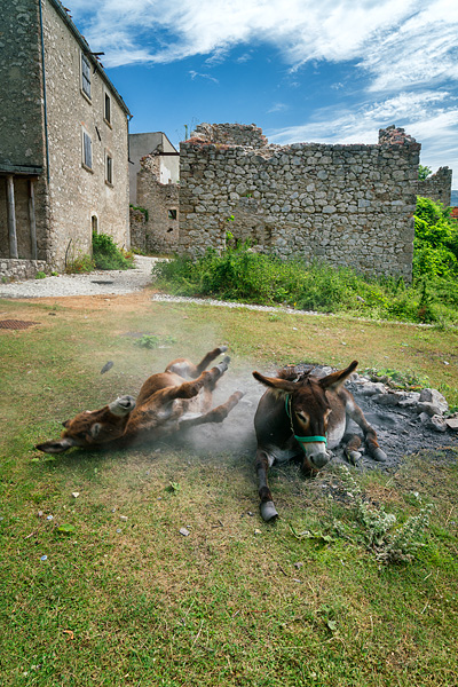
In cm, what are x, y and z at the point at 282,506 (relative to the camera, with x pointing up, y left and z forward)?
(-105, -34, 257)

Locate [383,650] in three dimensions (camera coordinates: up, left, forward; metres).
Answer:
(-1.30, -0.65, 1.69)

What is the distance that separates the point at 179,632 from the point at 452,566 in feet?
4.78

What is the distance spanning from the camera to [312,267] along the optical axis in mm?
12891

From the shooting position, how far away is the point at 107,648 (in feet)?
5.48

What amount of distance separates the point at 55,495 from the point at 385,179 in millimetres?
13454

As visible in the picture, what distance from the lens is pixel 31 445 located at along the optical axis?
10.5 feet

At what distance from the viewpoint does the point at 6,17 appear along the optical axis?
41.7 ft

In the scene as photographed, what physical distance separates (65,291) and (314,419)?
33.1 feet

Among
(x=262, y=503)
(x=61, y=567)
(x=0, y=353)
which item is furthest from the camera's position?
(x=0, y=353)

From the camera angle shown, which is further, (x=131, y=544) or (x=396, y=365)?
(x=396, y=365)

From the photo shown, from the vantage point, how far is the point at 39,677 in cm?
155

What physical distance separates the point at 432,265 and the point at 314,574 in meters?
14.5

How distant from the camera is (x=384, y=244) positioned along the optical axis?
43.3ft

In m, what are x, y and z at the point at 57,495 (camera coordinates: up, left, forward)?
(-1.00, 1.13, 2.63)

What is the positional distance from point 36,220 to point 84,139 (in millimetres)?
5519

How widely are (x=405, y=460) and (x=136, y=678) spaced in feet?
7.83

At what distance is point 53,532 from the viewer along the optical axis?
2.31 meters

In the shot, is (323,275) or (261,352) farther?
(323,275)

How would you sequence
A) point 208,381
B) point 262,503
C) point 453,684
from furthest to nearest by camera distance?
point 208,381, point 262,503, point 453,684

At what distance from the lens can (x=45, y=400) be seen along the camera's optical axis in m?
4.05

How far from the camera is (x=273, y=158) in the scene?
42.1 ft
